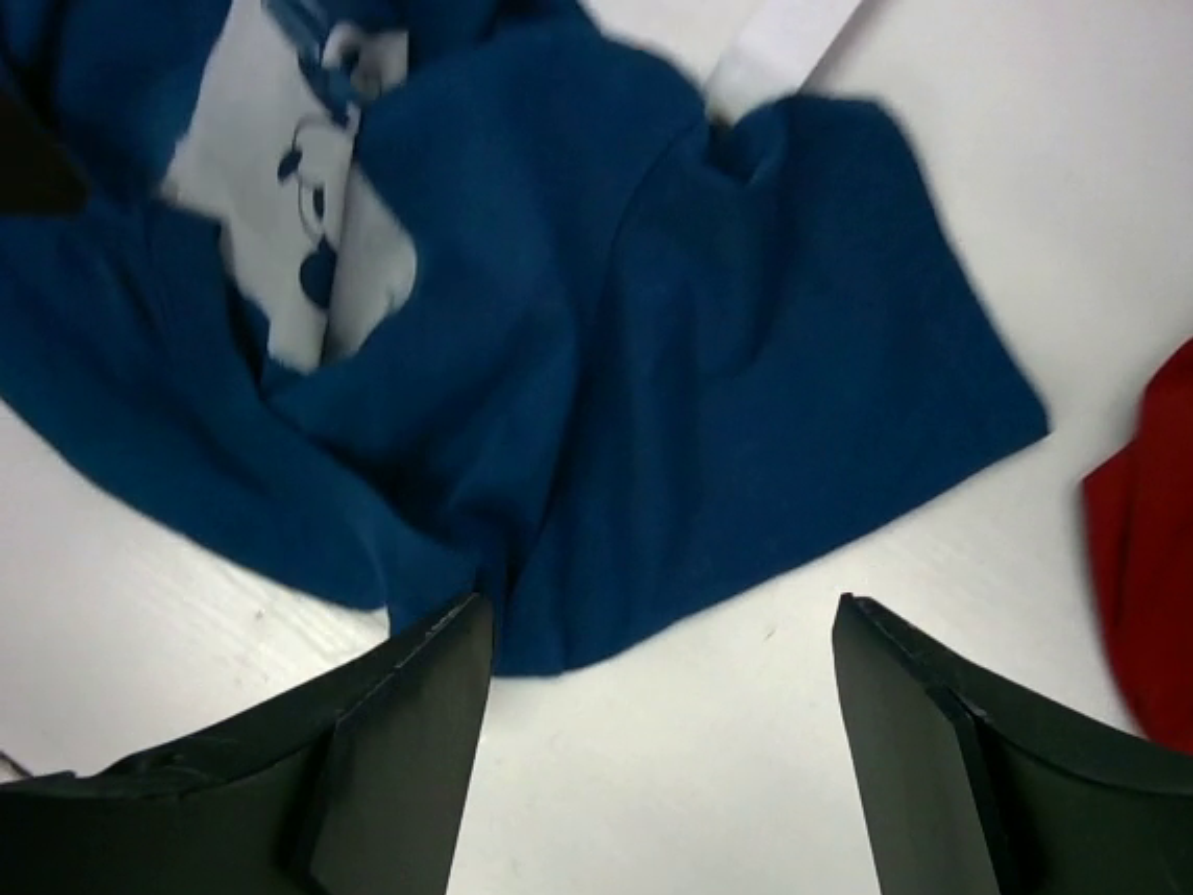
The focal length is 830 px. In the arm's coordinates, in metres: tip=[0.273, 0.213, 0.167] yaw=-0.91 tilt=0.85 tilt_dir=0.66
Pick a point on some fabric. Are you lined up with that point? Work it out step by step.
Fabric: at (424, 307)
Spot straight below the gripper: (670, 550)
Gap right in the image ≈ -0.086 m
Gap up in the image ≈ 0.088 m
Image right, in the arm's axes = (cos(yaw), sin(yaw)) = (cos(-0.91), sin(-0.91)) = (0.614, -0.790)
Image up, in the arm's axes = (-sin(yaw), cos(yaw)) = (0.790, 0.614)
Move = gap right × image right + gap up × image up = -0.086 × (0.614, -0.790) + 0.088 × (0.790, 0.614) = (0.017, 0.122) m
New position = tip + move = (0.273, 0.213) + (0.017, 0.122) = (0.290, 0.335) m
Distance to move = √(0.017² + 0.122²) = 0.123 m
Lined up (within 0.02 m)? 0.123 ≥ 0.02, so no
